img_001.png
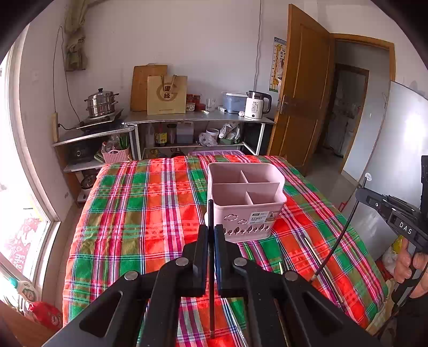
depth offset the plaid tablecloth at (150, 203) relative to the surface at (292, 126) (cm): -95.8
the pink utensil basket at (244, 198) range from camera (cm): 32.3
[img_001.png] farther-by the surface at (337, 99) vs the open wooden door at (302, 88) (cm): 119.1
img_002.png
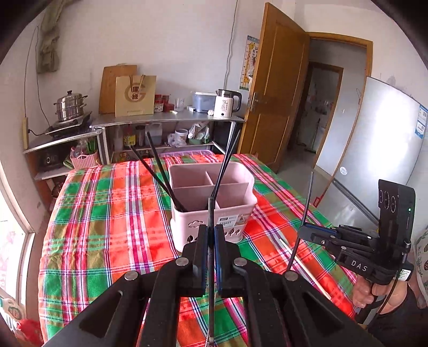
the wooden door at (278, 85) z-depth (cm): 125.7
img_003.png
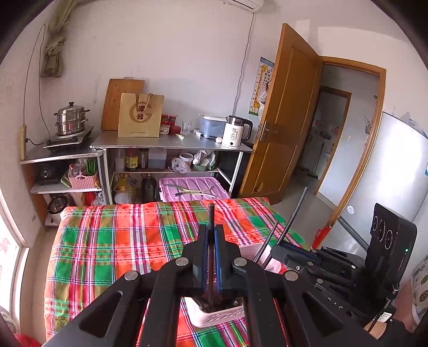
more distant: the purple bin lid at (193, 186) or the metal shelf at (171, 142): purple bin lid
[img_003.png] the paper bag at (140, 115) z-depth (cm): 98.7
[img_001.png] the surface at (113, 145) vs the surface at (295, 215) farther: surface at (113, 145)
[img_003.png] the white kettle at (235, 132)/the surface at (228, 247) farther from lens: white kettle at (235, 132)
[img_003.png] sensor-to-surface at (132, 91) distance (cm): 104.0
